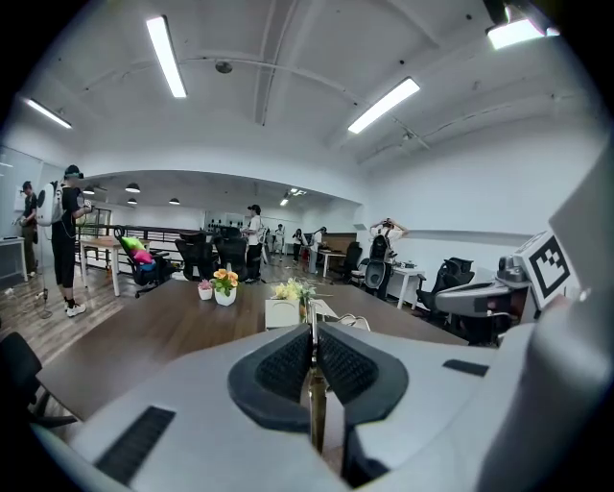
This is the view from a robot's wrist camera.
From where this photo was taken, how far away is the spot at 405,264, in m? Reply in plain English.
The distance from the camera to the spot at 405,264 is 2.29 metres.

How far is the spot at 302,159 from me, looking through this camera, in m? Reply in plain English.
The spot at 302,159 lies at roughly 2.78 metres from the camera.

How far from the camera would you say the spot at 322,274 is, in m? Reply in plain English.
In camera coordinates, the spot at 322,274 has a depth of 4.37 metres.

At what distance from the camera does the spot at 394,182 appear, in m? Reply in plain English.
Judging by eye, the spot at 394,182 is 2.62 metres from the camera.

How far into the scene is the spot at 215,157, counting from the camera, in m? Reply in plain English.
The spot at 215,157 sits 2.19 metres from the camera.

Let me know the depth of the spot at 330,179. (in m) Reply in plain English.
From the viewpoint of this photo, the spot at 330,179 is 3.03 metres away.

